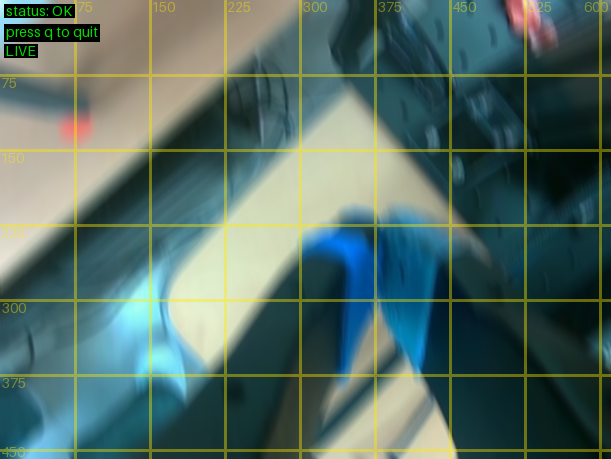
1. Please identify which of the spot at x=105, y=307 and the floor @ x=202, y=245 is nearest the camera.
The floor @ x=202, y=245
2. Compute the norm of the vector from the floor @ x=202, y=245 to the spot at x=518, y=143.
Approx. 24.9 cm
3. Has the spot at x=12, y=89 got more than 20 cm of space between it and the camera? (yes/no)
Yes
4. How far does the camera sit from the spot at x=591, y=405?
Approx. 6.4 cm
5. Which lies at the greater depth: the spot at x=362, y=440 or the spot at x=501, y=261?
The spot at x=362, y=440
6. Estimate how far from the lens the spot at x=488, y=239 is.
Approx. 41.0 cm
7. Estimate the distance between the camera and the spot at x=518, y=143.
Approx. 36.1 cm
